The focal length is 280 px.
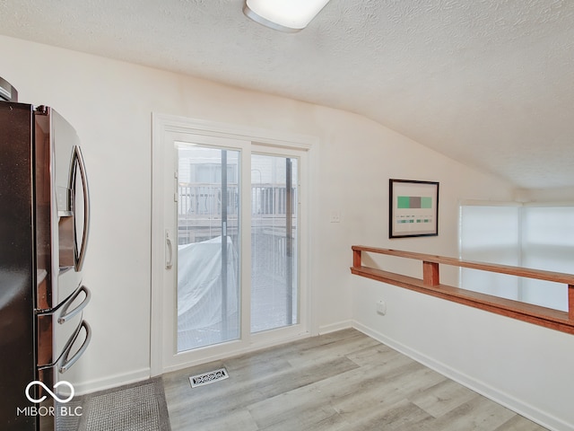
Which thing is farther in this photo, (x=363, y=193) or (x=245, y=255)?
(x=363, y=193)

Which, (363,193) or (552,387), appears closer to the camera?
(552,387)

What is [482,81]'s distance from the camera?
2004 millimetres

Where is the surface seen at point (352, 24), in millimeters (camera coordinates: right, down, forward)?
(365, -1055, 1554)

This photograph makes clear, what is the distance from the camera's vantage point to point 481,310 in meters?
1.88

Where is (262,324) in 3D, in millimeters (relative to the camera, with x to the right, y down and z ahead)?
(-225, 996, 2564)

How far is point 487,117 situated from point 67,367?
3314 mm

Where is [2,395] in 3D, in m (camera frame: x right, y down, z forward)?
(-1.05, 0.66, 1.04)

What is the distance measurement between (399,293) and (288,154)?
5.22ft

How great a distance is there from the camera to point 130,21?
1548mm

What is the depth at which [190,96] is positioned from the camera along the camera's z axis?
2176 millimetres

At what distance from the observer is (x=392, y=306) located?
250cm

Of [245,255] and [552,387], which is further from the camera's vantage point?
[245,255]

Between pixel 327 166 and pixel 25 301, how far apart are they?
2344 mm

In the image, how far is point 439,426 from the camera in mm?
1572

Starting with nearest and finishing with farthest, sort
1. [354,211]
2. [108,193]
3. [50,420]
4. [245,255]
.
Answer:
[50,420]
[108,193]
[245,255]
[354,211]

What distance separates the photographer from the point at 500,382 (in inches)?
70.0

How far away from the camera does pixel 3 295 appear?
1.04m

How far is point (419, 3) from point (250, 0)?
83 centimetres

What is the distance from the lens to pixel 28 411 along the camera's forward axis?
1.05 metres

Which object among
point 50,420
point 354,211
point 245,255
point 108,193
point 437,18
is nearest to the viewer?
point 50,420

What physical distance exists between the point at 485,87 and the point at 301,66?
136 cm

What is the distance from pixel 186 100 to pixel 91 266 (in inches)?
54.0
